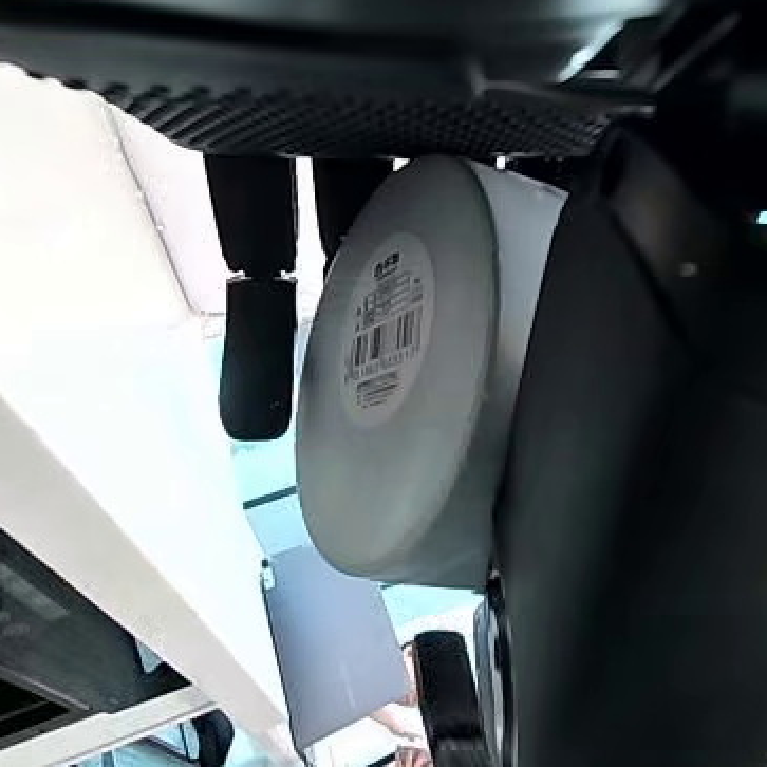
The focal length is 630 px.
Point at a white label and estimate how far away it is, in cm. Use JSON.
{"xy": [396, 288], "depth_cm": 9.5}
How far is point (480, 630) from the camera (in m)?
0.081
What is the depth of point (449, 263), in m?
0.083
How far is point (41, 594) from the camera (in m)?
0.413
